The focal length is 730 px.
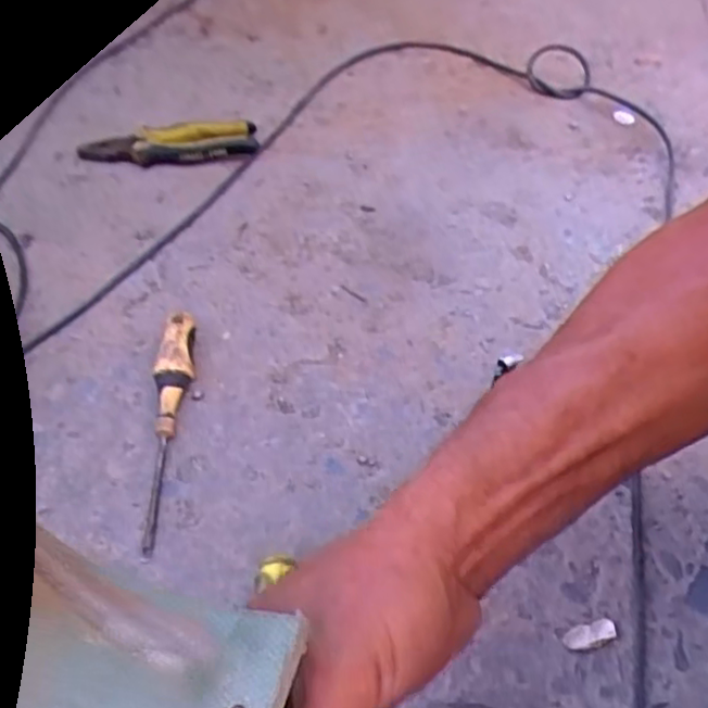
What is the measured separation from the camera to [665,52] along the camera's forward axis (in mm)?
1001

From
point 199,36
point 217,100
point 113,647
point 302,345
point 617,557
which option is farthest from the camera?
point 199,36

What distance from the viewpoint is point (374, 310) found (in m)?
0.680

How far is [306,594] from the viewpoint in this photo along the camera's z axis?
0.856 ft

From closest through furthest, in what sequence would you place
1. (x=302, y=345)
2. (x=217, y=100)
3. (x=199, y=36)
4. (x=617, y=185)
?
(x=302, y=345), (x=617, y=185), (x=217, y=100), (x=199, y=36)

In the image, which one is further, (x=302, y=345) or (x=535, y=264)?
(x=535, y=264)

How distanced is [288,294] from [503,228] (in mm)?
244

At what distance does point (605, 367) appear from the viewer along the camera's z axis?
30.7cm

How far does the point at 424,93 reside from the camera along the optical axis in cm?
91.4

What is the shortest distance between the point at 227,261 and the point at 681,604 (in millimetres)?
496

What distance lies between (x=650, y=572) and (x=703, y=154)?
1.863 feet

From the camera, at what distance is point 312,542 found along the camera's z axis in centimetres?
53.9

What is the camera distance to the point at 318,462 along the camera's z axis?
577 millimetres

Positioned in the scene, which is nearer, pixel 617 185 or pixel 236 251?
pixel 236 251

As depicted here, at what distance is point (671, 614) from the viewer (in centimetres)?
50.8

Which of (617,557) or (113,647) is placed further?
(617,557)

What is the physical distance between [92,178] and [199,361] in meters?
0.300

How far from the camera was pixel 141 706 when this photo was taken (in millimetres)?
237

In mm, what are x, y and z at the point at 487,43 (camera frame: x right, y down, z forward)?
(186, -433, 1015)

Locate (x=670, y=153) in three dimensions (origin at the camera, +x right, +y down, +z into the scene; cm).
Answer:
(37.0, -23.4, 84.9)

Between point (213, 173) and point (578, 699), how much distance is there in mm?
622

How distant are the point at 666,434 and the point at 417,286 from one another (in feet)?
1.352

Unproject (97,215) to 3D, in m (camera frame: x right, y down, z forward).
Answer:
(-0.270, -0.146, 0.763)
